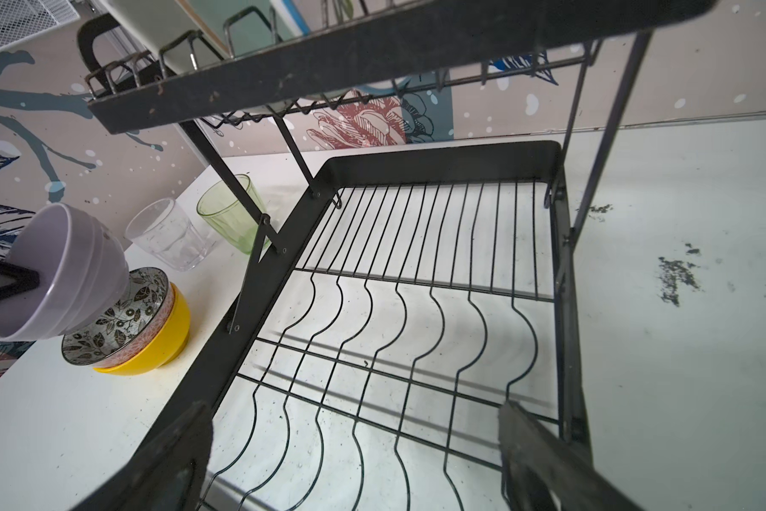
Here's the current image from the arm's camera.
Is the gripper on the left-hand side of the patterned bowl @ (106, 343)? No
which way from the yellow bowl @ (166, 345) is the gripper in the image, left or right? Right
